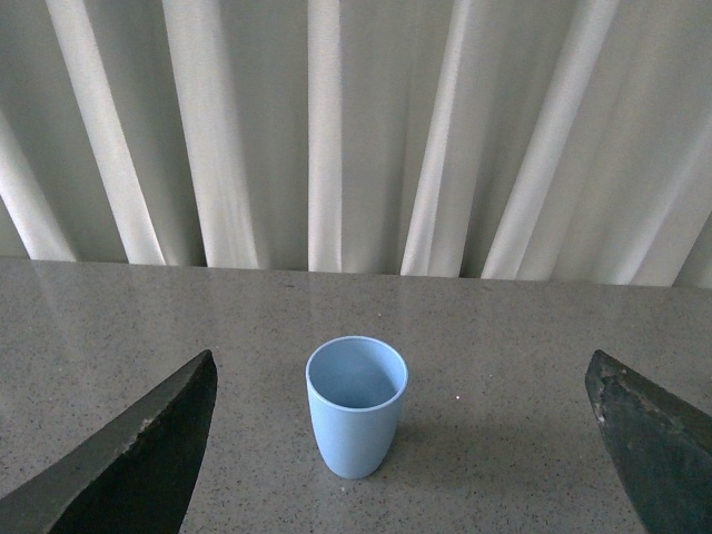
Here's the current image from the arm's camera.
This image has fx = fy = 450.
Question: I'm checking: pixel [124, 47] further than 21 cm from the camera? Answer yes or no.
Answer: yes

Question: Find the real distance, not the image one, between pixel [393, 197] and pixel [124, 47]. Tell me briefly.
Answer: ~36.3 cm

Question: How far from pixel [571, 314] is pixel [522, 175]? Tell me briefly.
Answer: I'd say 19.4 cm.

Question: What distance is pixel [40, 196] from the camera at? Tell me briefly.
Answer: I'd say 60.2 cm.

Question: What's the camera depth reading for pixel [700, 239]? Tell me briefly.
Answer: I'd say 61.5 cm.

